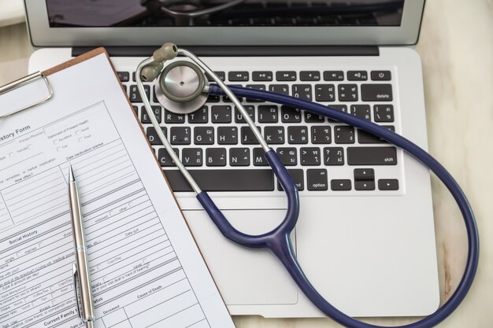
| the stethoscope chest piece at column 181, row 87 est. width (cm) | 4.3 |
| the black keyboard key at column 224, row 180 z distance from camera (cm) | 69.4 |
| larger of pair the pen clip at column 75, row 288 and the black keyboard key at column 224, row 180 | black keyboard key |
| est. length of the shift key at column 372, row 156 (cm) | 3.9 |
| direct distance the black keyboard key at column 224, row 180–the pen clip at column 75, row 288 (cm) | 14.3 |
